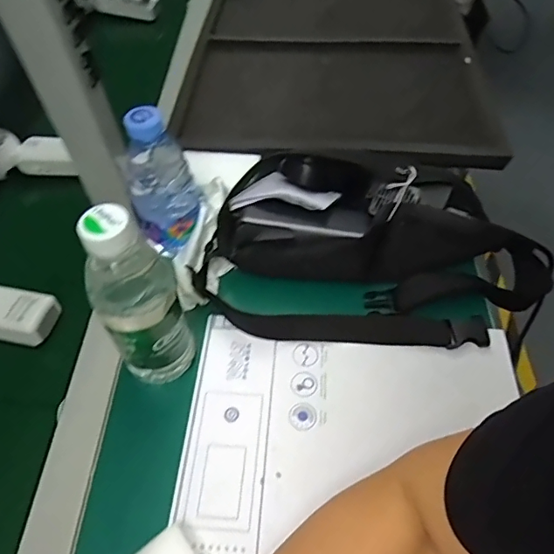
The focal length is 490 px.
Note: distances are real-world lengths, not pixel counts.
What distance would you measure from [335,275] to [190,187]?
16.8 cm

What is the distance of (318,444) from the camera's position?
406mm

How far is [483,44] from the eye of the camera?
4.241ft

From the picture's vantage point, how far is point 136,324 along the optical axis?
0.354 metres

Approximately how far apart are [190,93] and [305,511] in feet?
1.836

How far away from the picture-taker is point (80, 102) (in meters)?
0.398

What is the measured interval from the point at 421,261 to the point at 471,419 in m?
0.146

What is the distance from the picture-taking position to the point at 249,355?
1.494 ft

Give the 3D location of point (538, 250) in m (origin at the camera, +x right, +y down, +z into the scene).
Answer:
(0.272, -0.028, 0.507)

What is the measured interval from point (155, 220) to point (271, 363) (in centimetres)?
18.0

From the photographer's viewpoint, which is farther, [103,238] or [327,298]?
[327,298]

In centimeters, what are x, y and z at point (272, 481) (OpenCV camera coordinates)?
(-0.4, 16.0, 39.3)

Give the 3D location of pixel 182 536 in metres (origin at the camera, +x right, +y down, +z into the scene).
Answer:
(-0.066, 0.181, 0.352)

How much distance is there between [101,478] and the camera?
1.302 feet

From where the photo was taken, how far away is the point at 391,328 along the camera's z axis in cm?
46.1

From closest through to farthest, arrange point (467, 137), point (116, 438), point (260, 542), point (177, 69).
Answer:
point (260, 542) < point (116, 438) < point (467, 137) < point (177, 69)

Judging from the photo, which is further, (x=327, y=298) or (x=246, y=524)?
(x=327, y=298)

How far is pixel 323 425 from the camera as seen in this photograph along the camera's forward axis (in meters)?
0.414

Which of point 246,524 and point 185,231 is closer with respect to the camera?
point 246,524

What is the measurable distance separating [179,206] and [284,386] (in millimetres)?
201

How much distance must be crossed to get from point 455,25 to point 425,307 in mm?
529

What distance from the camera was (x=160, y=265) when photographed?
1.734 ft

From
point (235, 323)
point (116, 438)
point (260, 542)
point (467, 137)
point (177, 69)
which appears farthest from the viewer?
point (177, 69)
